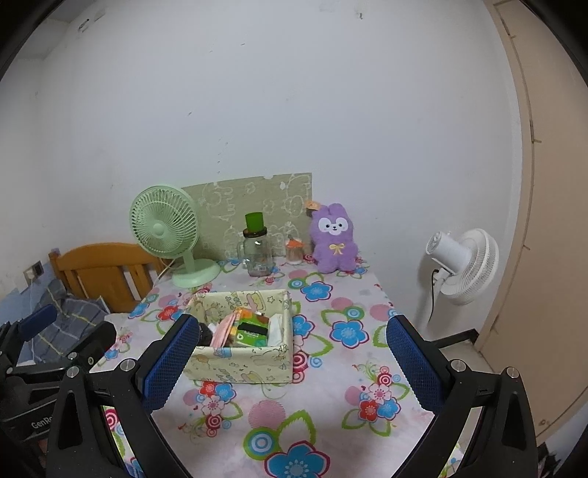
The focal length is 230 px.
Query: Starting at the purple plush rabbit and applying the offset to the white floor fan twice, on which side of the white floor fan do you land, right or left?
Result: right
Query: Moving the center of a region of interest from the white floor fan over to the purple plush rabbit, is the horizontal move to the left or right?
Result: left
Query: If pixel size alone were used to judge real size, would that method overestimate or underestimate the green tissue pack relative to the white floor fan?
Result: overestimate
